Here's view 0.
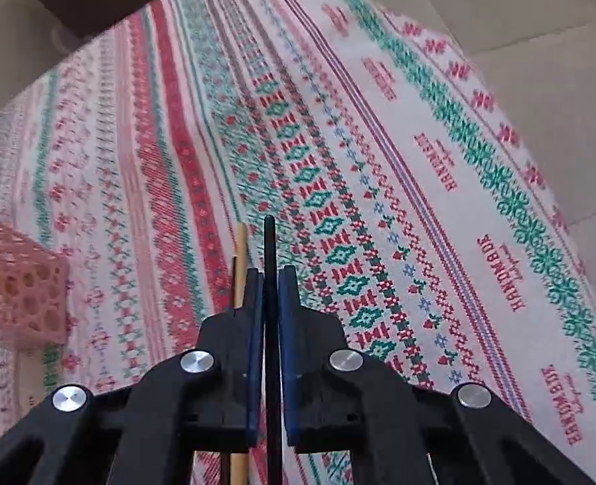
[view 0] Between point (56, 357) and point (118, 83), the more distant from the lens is point (118, 83).
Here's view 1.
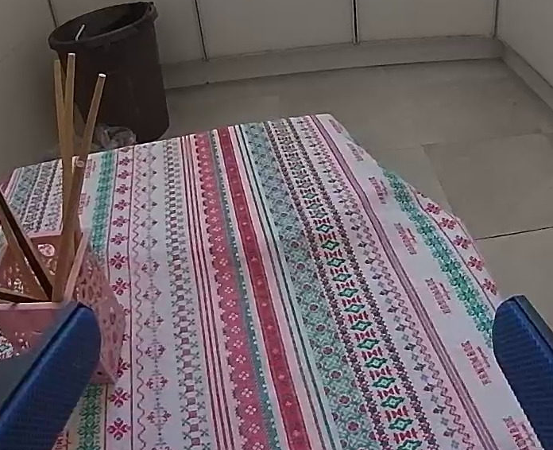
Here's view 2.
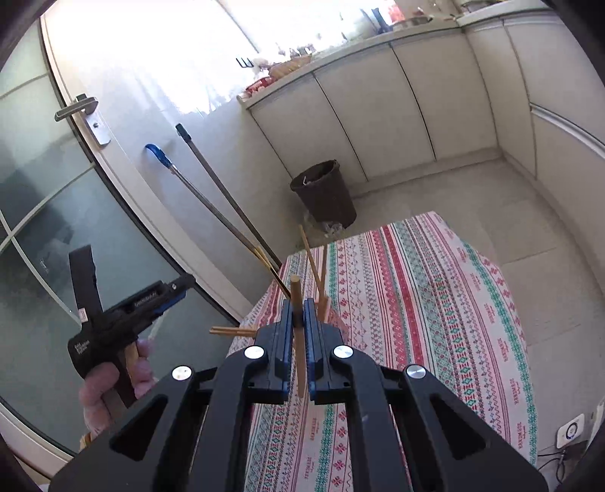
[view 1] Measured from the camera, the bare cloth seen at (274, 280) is 42 cm away.
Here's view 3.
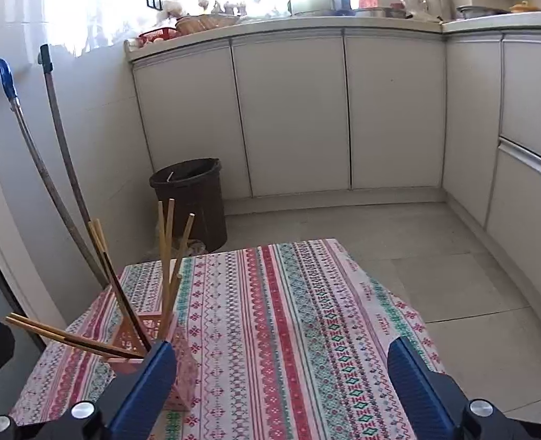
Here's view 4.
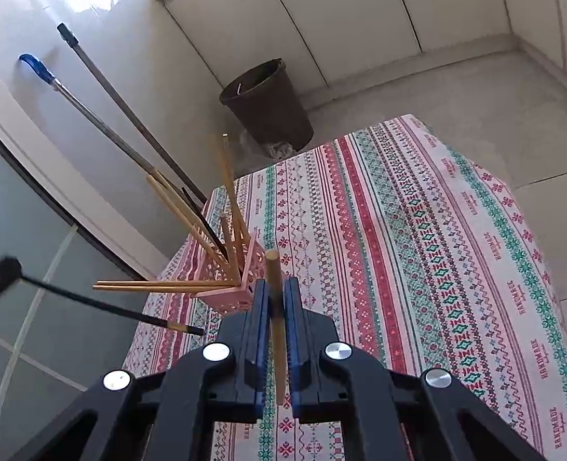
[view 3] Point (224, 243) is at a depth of 120 cm.
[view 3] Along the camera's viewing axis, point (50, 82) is 55 cm out.
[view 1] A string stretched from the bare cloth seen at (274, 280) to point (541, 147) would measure 81 cm.
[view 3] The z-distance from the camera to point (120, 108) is 104 cm.
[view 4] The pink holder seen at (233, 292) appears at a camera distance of 33 cm.
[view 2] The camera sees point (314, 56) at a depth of 102 cm.
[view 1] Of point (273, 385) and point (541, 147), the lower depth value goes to point (273, 385).
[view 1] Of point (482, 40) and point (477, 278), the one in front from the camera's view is point (477, 278).
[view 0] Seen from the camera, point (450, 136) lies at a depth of 22 cm.
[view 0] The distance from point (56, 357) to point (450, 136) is 30 cm.
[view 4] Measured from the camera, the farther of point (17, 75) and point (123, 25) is point (123, 25).
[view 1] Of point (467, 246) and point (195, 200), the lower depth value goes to point (467, 246).
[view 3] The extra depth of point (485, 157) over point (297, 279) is 34 cm.
